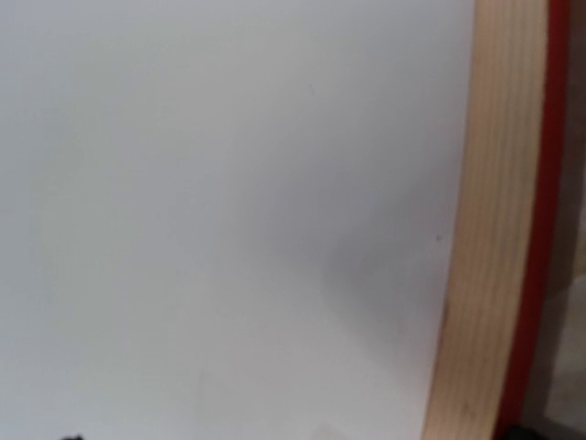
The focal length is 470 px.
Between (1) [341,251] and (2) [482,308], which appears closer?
(2) [482,308]

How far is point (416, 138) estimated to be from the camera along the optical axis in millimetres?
115

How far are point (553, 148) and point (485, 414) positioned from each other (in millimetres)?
59

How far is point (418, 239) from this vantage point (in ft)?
0.38

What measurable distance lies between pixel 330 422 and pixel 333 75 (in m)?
0.10

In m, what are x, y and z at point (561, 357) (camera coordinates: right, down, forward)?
(0.059, 0.029, 0.090)

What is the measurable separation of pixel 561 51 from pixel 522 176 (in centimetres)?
2.9

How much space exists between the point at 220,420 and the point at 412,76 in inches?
5.22

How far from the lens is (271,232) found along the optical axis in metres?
0.15

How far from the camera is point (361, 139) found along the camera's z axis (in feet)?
0.42

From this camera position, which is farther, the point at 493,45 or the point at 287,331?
the point at 287,331

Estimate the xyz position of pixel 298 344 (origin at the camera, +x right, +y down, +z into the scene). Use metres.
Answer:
(0.003, 0.038, 0.141)

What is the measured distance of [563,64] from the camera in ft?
0.29

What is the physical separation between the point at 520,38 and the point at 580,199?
38 millimetres

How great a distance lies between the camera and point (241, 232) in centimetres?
16.1

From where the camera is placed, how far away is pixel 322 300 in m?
0.14

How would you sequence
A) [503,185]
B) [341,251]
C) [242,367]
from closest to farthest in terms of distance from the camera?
1. [503,185]
2. [341,251]
3. [242,367]

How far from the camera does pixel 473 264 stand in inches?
3.94

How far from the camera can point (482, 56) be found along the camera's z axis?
0.333 ft

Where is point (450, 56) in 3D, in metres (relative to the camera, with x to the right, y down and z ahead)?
(0.040, -0.040, 0.108)

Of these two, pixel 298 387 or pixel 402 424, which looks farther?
pixel 298 387

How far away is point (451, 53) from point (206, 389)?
5.53 inches

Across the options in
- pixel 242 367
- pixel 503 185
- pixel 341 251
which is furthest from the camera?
pixel 242 367
